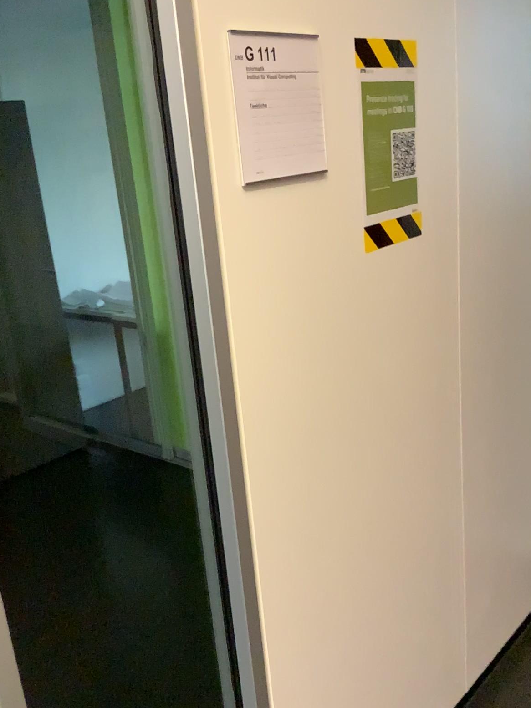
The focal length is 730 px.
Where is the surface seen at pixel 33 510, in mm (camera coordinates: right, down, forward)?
(-1100, 744, 3441)

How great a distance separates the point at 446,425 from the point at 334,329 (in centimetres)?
55

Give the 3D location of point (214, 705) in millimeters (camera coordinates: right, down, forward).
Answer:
(-148, 1032, 2125)

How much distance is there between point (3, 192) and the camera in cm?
362

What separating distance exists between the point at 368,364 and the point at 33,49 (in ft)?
12.3

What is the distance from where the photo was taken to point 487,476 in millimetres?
1968

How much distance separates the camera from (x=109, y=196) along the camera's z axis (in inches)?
172

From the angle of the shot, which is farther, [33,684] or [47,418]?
[47,418]

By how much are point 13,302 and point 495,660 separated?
2804 millimetres

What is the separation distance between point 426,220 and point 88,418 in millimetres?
3151

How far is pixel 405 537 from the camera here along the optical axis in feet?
5.43

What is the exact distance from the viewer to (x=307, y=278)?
4.15 ft

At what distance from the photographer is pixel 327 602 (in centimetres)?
143

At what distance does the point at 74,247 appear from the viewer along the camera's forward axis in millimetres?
4670

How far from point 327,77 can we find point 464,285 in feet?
2.23

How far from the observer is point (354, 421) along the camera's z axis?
56.4 inches

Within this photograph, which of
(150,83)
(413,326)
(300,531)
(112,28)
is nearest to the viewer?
(150,83)

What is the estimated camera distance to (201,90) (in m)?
1.04

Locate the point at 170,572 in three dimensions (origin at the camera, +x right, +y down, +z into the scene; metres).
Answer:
(-0.37, 0.84, 2.81)

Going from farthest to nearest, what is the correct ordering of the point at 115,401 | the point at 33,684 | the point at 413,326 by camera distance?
the point at 115,401
the point at 33,684
the point at 413,326

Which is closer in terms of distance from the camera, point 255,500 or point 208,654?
point 255,500

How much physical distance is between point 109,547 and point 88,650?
2.14 feet

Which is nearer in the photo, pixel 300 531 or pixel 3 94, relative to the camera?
pixel 300 531
